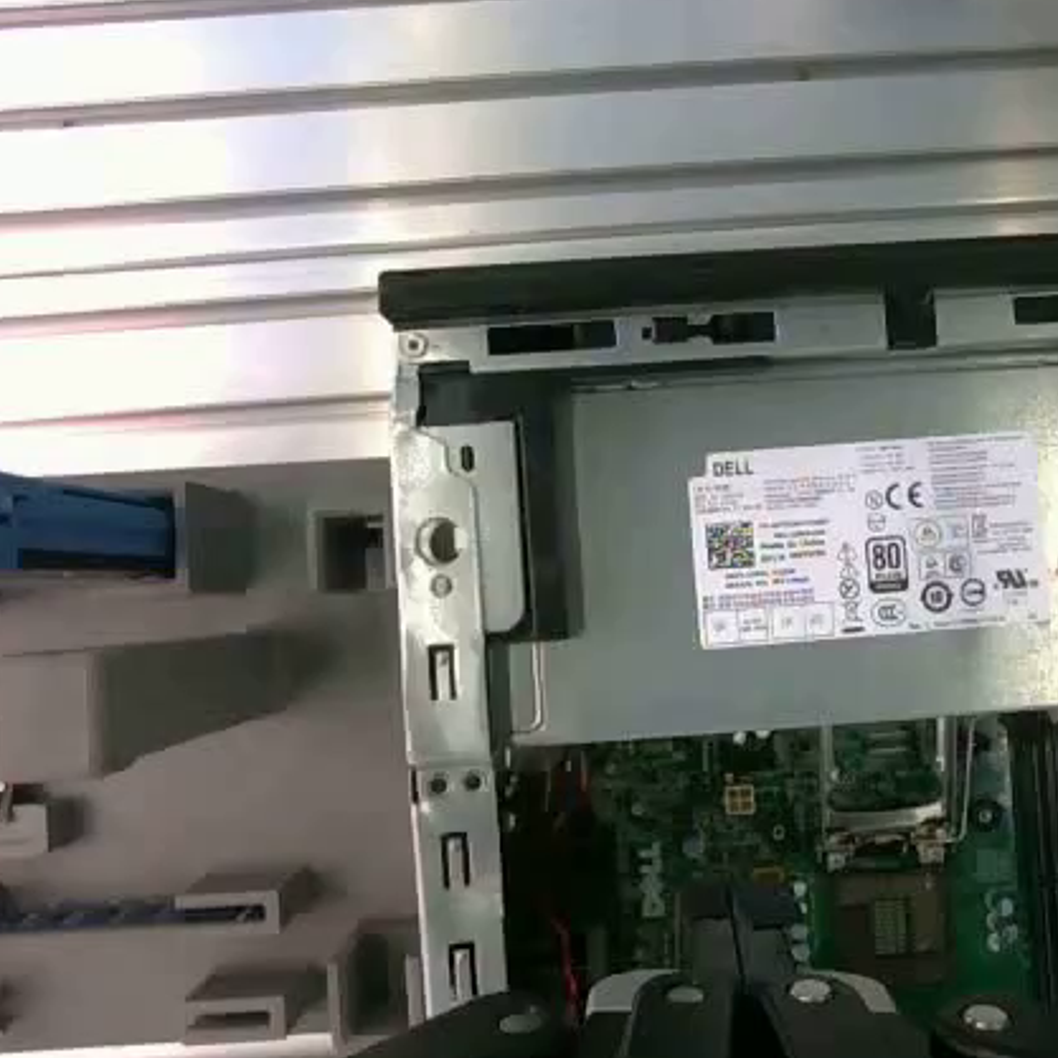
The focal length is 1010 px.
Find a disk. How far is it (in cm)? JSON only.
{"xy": [13, 518], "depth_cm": 24.9}
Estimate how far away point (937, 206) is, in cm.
38.6
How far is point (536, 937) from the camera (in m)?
0.219
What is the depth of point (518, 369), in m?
0.210
